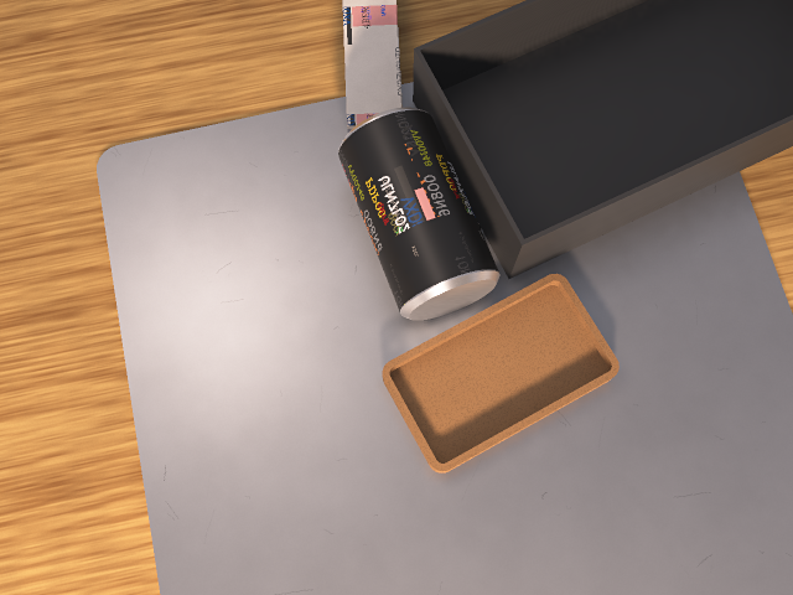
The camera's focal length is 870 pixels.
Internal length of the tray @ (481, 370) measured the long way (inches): 4.9
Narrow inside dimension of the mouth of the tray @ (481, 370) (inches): 2.7
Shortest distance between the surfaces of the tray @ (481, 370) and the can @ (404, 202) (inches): 0.3
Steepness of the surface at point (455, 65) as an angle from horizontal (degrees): 90
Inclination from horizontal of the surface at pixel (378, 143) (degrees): 18
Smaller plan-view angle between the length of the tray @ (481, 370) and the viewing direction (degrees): 63
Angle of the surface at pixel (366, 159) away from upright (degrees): 52
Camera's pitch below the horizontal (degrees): 74
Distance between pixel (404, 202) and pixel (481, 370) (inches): 4.7
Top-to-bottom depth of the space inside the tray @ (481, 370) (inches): 0.4
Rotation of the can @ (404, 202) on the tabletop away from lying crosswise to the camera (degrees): 69
